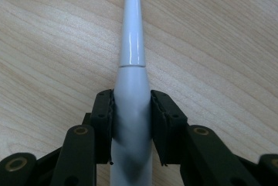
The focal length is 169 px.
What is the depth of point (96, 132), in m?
0.073
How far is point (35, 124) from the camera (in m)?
0.113
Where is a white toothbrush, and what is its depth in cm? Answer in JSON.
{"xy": [131, 77], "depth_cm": 8.4}
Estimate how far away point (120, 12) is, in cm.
11.0
